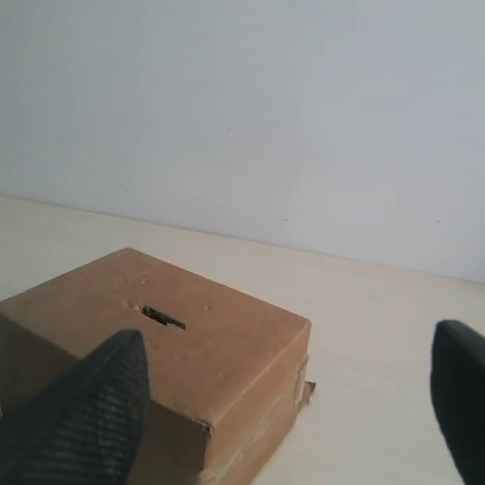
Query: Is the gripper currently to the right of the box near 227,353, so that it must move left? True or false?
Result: true
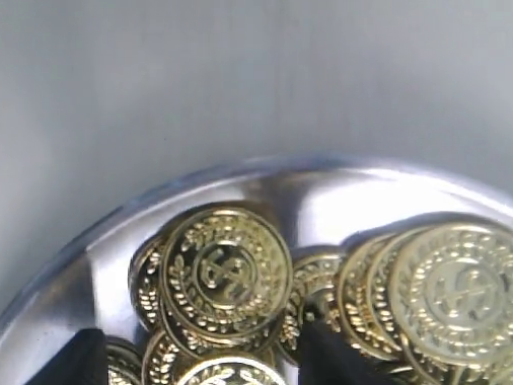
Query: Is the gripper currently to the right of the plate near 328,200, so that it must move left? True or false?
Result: false
